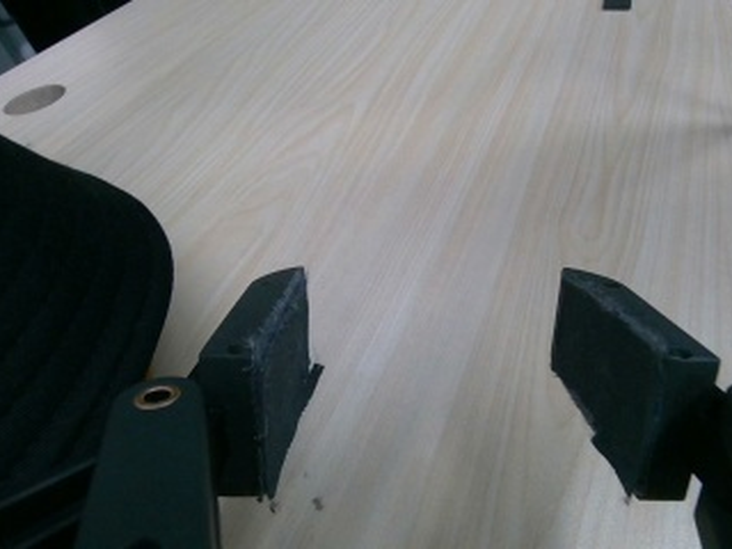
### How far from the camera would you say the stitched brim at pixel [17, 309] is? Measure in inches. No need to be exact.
Somewhere near 6 in.

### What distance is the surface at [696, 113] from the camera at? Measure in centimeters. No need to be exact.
28 cm.

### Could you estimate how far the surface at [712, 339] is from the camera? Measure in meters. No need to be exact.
Maybe 0.18 m.

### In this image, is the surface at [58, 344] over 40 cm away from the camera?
No

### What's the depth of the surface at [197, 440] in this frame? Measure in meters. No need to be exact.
0.06 m or so.

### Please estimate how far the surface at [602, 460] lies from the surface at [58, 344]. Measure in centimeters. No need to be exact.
That's roughly 18 cm.

